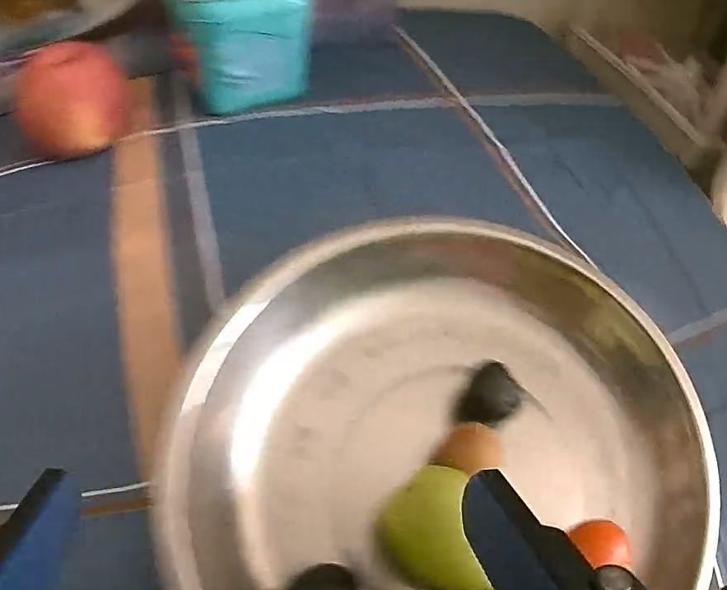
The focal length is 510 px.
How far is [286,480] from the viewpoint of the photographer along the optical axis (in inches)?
7.30

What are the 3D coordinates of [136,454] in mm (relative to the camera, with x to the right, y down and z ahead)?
(-90, 64, 181)

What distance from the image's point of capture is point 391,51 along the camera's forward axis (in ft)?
1.277

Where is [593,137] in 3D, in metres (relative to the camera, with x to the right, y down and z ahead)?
(0.186, -0.125, 0.359)

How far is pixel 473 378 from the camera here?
0.676 ft

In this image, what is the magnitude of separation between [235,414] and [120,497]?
0.190 ft

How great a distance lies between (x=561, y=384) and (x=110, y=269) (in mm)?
223

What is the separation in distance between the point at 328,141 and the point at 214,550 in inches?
9.37

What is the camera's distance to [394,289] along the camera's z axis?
23.1cm

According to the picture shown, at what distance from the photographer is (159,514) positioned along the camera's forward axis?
142mm

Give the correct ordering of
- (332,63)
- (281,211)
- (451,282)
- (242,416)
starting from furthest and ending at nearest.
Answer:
(332,63), (281,211), (451,282), (242,416)

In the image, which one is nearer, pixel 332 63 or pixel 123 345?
pixel 123 345

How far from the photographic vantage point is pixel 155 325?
21.1 centimetres

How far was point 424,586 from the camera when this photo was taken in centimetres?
16.3

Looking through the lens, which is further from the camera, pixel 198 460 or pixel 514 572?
pixel 198 460

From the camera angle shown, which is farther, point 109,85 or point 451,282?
point 109,85

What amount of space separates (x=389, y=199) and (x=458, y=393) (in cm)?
11.4

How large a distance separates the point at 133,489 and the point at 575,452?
191 millimetres

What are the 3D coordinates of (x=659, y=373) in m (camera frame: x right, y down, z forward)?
(0.142, 0.033, 0.208)

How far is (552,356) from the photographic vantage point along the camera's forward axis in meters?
0.232

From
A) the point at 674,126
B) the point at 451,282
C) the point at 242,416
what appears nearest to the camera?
the point at 242,416

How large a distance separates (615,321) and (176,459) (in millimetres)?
201

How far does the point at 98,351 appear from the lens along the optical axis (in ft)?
0.661
